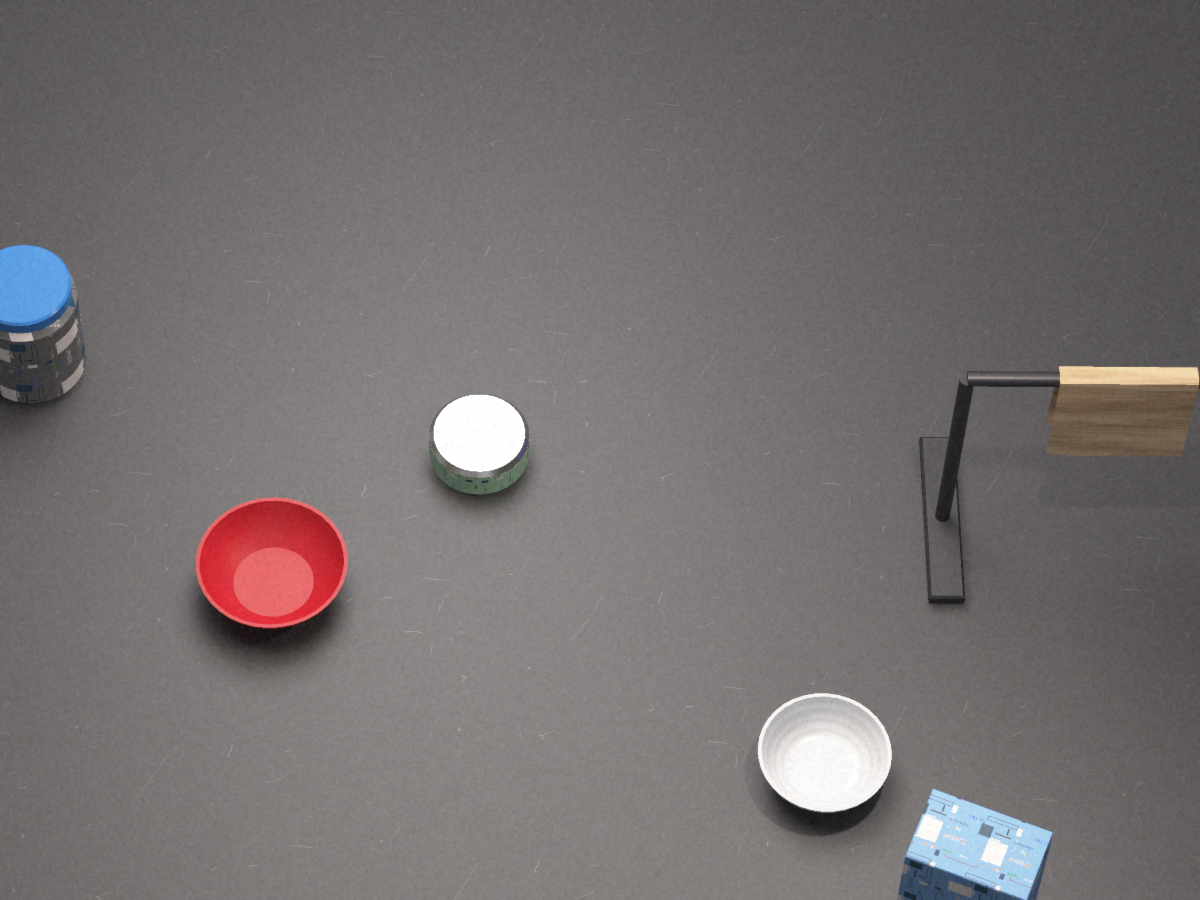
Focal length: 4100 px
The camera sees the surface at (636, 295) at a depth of 12 ft.
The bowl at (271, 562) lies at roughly 11 ft from the camera.
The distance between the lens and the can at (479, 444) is 11 ft.
